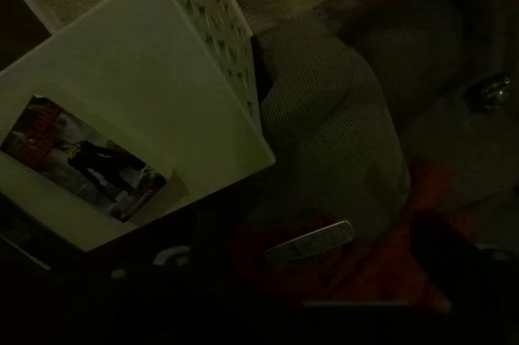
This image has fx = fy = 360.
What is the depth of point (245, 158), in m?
0.476
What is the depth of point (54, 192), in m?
0.499
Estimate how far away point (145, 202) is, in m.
0.475
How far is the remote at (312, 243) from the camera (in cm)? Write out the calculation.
Actual span: about 16.4 cm
Endpoints: (265, 260), (353, 229)
Span in pixels = sqrt((353 - 265)^2 + (260 - 229)^2) = 93 px
Distance = focal length * actual span / span in pixels = 360 * 16.4 / 93 = 63.5 cm
